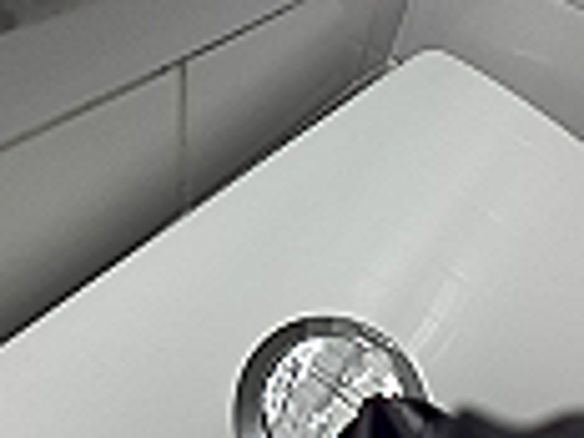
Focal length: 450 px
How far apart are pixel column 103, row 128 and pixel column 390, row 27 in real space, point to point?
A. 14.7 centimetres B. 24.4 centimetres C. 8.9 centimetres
B
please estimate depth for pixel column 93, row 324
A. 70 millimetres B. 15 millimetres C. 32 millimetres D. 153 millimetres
D
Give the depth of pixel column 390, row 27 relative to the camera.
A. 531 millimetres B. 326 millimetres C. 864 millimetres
B
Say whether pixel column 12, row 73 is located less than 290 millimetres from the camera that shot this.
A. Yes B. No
A
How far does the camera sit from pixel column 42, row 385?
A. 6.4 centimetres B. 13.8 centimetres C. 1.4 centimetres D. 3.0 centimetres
B
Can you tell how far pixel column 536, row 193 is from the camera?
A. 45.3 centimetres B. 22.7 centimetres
B
